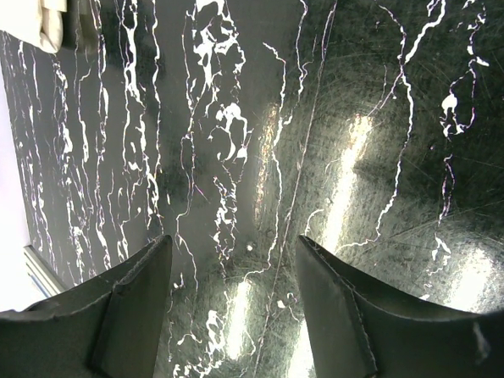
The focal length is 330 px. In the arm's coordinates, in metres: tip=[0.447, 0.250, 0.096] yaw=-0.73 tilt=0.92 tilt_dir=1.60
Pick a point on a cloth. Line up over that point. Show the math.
Cloth: at (28, 15)
Where the gripper would land: (321, 204)
Gap right in the image ~ -0.326 m
Gap up in the image ~ 0.159 m
Image right, in the arm's axes = (cos(yaw), sin(yaw)) = (cos(-0.73), sin(-0.73)) = (0.745, -0.667)
Image up, in the arm's axes = (-sin(yaw), cos(yaw)) = (0.667, 0.745)
Move = gap right * image right + gap up * image up = -0.326 * (0.745, -0.667) + 0.159 * (0.667, 0.745) = (-0.137, 0.336) m
New position = tip + move = (0.447, 0.250) + (-0.137, 0.336) = (0.310, 0.586) m
Length of the move = sqrt((-0.137)**2 + 0.336**2) = 0.363 m
Lined up already (within 0.02 m)? 0.363 >= 0.02, so no
